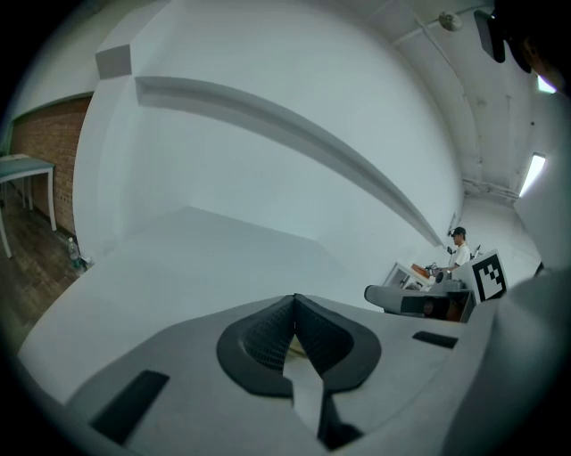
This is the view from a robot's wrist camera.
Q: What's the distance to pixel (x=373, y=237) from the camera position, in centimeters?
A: 140.6
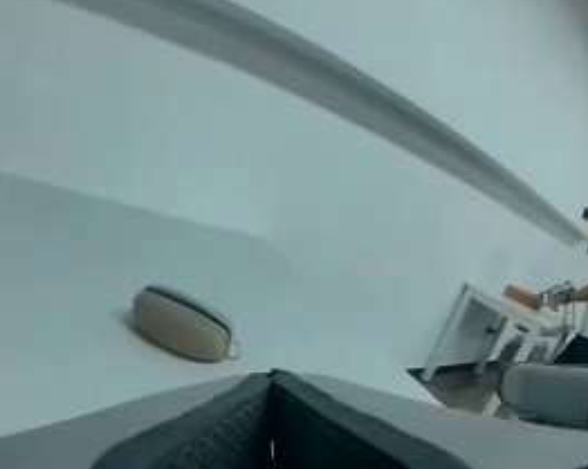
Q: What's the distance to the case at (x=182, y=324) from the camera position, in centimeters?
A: 47.9
